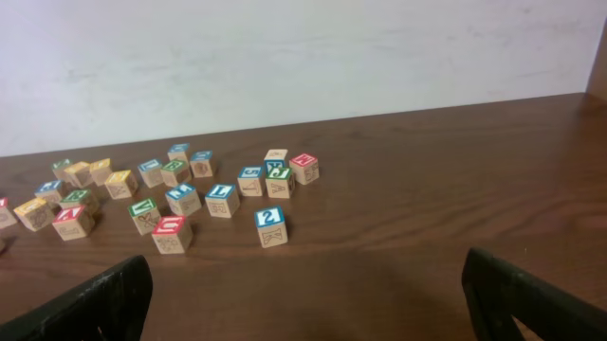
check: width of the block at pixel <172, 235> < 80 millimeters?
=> Yes.
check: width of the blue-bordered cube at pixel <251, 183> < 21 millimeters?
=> No.
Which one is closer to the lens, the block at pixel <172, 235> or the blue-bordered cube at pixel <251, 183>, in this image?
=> The block.
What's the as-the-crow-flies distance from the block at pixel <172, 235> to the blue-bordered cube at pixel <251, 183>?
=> 12.0 centimeters.
